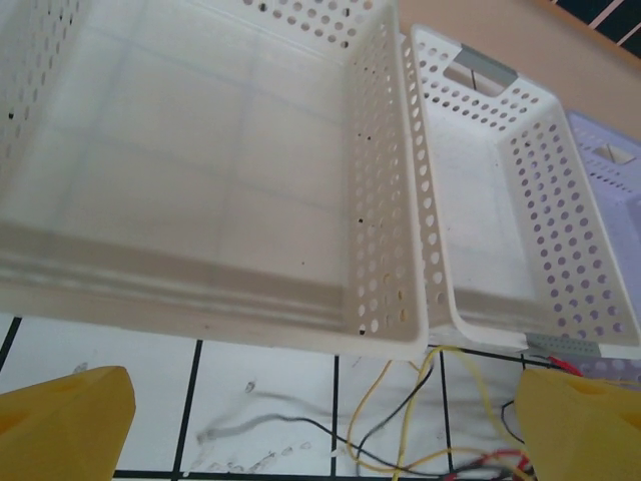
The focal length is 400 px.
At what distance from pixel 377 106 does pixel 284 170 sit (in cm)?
10.1

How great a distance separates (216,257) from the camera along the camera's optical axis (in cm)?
27.9

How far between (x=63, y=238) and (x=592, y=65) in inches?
26.47

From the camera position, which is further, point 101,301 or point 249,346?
point 249,346

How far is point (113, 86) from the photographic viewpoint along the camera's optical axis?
296 mm

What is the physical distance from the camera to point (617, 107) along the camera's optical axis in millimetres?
617

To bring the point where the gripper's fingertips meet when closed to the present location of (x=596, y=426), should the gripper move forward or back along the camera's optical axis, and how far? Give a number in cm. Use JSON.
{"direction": "back", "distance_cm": 2.5}

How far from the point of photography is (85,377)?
0.275 feet

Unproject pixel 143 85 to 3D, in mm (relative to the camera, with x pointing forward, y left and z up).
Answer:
(308, 137, 123)

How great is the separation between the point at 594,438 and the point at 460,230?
0.351 m

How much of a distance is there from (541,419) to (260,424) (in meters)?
0.202

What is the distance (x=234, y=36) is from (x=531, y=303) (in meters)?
0.397

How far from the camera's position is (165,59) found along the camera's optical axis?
12.84 inches

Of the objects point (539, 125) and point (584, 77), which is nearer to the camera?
point (539, 125)

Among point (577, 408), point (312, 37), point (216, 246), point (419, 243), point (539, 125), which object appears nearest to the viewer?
point (577, 408)

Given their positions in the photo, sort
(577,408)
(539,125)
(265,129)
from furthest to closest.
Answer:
1. (539,125)
2. (265,129)
3. (577,408)

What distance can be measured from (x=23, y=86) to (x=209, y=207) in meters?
0.130

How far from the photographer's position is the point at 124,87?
299mm

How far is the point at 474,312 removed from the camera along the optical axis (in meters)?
0.370

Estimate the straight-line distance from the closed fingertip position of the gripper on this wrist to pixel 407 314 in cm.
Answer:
16.0

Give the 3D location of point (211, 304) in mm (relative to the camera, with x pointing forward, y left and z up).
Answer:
(265, 71, -41)

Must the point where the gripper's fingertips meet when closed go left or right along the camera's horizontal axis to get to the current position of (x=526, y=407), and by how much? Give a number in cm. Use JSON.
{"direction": "right", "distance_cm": 4.6}

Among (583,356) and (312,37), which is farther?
(312,37)

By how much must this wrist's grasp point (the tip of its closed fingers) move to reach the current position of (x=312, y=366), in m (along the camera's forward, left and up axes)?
(0.187, 0.005, -0.053)

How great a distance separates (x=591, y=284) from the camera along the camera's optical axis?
0.368 metres

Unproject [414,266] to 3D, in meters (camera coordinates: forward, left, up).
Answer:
(0.251, -0.060, -0.015)

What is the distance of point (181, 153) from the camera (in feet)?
0.979
